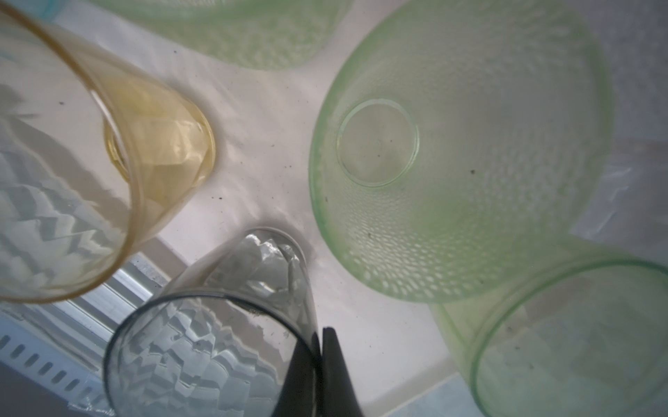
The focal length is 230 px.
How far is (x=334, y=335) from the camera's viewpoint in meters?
0.087

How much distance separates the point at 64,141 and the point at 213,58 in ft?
0.294

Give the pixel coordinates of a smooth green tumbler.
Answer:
(578,343)

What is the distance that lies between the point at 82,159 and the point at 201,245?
2.94 inches

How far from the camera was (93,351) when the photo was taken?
17.6 centimetres

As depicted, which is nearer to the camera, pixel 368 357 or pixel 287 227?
pixel 287 227

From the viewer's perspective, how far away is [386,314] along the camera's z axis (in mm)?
169

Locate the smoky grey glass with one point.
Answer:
[202,346]

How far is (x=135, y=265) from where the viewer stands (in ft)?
0.516

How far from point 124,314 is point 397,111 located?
0.222 metres

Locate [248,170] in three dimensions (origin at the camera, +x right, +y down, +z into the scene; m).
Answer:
(-0.039, -0.020, 0.135)

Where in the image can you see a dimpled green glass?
(451, 162)

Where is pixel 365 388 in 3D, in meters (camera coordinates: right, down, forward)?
(0.040, 0.137, 0.191)

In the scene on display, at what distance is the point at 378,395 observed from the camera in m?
0.193

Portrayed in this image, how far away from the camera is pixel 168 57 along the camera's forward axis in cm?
11.6

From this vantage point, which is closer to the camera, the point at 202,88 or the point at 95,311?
the point at 202,88

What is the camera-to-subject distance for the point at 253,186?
13.8cm

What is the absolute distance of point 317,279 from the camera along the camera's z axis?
0.159m

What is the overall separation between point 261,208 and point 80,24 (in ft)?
0.387

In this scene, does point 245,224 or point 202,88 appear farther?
point 245,224
